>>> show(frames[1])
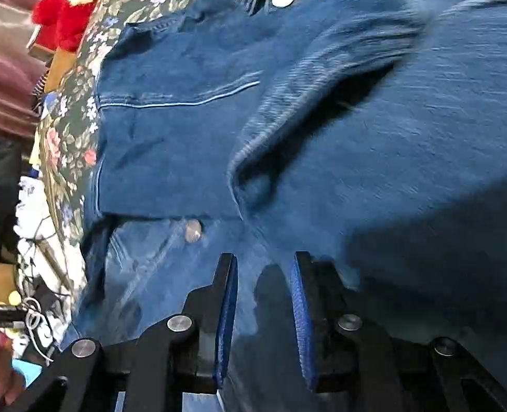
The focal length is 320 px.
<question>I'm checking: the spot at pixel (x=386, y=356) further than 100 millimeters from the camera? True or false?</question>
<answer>false</answer>
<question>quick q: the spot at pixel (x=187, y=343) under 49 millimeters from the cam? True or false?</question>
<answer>false</answer>
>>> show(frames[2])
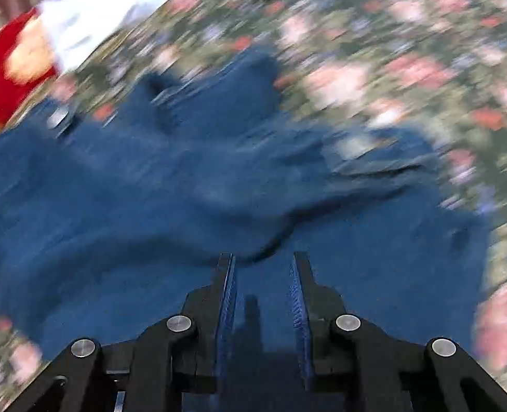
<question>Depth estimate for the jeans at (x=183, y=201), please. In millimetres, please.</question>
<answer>247 millimeters</answer>
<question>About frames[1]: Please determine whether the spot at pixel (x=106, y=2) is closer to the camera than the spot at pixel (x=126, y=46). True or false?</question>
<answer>false</answer>
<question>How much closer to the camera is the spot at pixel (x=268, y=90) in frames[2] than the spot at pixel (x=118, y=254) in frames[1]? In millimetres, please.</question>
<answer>73 millimeters</answer>
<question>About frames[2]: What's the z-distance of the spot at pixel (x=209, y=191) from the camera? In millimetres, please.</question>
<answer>233 millimeters</answer>
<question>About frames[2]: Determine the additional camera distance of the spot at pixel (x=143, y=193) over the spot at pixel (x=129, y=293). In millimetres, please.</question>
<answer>35 millimeters</answer>
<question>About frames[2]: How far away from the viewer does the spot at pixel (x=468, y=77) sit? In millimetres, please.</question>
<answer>233 millimeters</answer>
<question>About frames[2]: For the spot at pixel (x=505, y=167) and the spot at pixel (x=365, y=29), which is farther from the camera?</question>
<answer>the spot at pixel (x=365, y=29)</answer>
